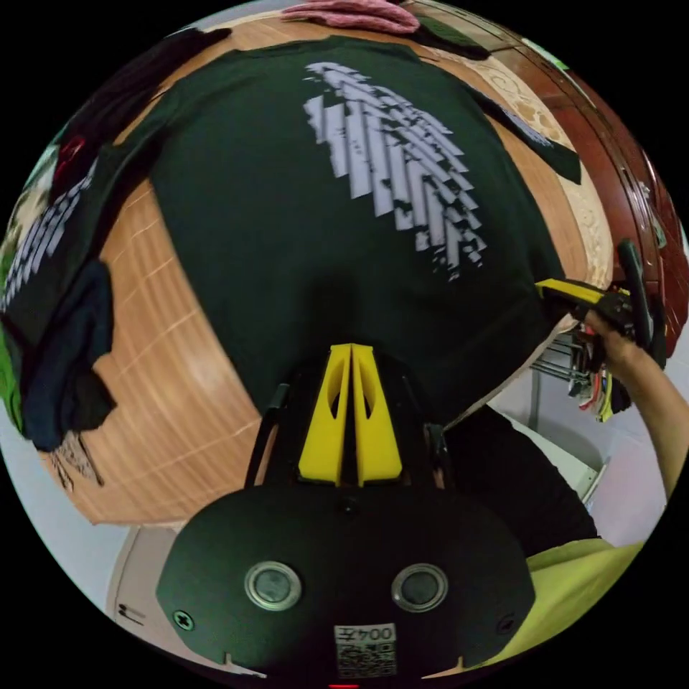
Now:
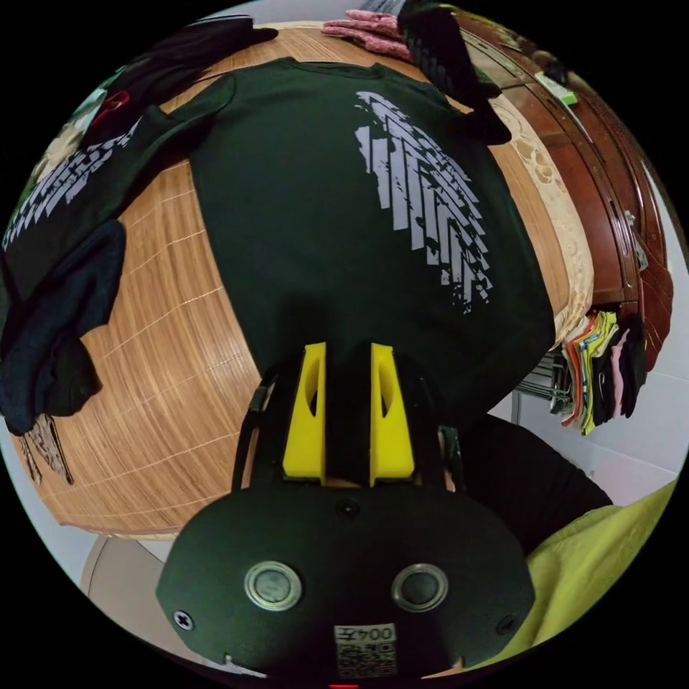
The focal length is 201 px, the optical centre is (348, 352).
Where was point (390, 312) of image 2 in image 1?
[354, 285]
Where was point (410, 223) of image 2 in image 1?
[373, 187]
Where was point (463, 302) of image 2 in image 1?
[448, 267]
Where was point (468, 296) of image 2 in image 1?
[454, 259]
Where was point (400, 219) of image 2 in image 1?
[361, 185]
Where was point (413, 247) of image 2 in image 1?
[378, 212]
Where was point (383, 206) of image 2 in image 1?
[338, 174]
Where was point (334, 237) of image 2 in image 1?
[286, 215]
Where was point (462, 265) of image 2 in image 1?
[444, 226]
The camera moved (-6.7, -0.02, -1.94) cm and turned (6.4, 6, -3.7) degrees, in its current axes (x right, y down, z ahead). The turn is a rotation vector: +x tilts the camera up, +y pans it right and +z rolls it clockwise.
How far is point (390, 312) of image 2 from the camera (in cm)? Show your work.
Same point in image 1: (354, 285)
Lens distortion: small
Without the rotation = (354, 285) rotated by (-6.4, -6, 3.7) degrees = (337, 309)
Parallax in x = 337 - 390 = -53 px
Pixels from centre = 337 - 348 = -11 px
Depth = (focal length * move right - pixels from centre * move ahead) / parallax = (201 * (-6.7) - (-11) * (-1.94)) / (-53) = (-1346.7 - 21.34) / (-53) = -1368.04 / (-53) = 25.8 cm
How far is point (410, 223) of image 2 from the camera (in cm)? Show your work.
Same point in image 1: (373, 187)
Lens distortion: too large to triangulate
Estimated depth ~ 25.2 cm
